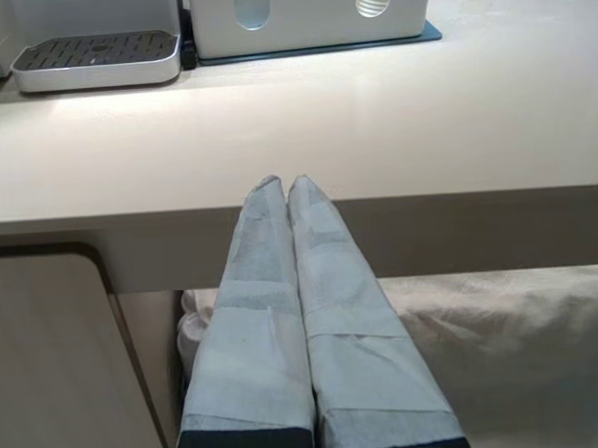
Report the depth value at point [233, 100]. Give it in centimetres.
56.2 cm

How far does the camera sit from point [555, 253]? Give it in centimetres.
49.9 cm

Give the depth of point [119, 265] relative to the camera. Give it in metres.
0.462 m

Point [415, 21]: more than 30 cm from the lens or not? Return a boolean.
True

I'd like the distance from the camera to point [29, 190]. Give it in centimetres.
44.6 cm

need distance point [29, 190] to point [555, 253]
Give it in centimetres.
46.8 cm

